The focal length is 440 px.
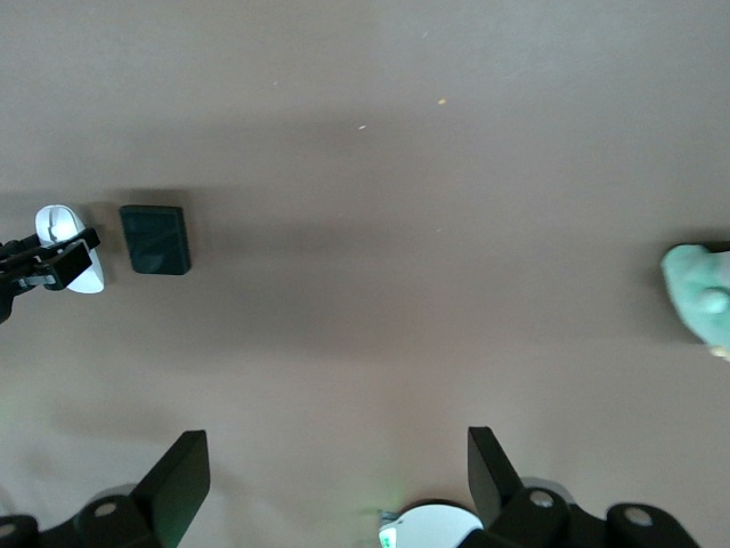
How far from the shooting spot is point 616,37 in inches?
15.57

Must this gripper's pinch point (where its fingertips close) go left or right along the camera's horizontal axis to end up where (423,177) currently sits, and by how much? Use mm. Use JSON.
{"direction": "right", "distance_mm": 70}

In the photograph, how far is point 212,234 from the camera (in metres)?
0.530

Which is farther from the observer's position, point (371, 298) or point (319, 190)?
point (371, 298)

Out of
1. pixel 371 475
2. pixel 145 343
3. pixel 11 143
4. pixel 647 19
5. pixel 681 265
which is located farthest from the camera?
pixel 371 475

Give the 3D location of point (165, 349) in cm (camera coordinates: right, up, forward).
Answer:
(-28.3, -10.4, 61.5)

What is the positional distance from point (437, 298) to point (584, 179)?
0.203 m

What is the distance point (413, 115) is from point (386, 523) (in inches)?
24.21

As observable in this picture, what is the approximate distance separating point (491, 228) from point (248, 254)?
0.286m

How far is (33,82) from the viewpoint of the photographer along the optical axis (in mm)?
482

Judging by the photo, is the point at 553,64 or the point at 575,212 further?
the point at 575,212

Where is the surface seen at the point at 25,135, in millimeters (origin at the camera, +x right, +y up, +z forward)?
(-398, 163, 508)

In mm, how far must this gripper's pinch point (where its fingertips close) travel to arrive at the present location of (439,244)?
359

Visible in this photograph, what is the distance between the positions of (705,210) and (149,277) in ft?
2.102

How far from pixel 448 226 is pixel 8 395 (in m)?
0.734

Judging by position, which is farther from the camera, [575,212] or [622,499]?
[622,499]

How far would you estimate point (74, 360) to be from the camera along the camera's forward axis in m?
0.644

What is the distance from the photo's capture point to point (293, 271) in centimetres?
53.7

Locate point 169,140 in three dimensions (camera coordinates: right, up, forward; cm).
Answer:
(-22.1, 15.0, 48.9)

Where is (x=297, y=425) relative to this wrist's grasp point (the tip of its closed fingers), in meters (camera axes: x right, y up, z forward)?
(-0.092, -0.157, 0.476)

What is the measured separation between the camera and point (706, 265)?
419 millimetres

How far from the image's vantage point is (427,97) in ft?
1.435

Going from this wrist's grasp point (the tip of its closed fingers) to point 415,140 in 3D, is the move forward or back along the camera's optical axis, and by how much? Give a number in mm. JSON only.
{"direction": "forward", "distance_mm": 292}

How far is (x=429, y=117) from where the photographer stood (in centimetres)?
44.4

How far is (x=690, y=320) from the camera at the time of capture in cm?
44.2

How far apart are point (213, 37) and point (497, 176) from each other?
321 mm

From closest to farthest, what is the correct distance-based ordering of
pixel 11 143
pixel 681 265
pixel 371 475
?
pixel 681 265 → pixel 11 143 → pixel 371 475
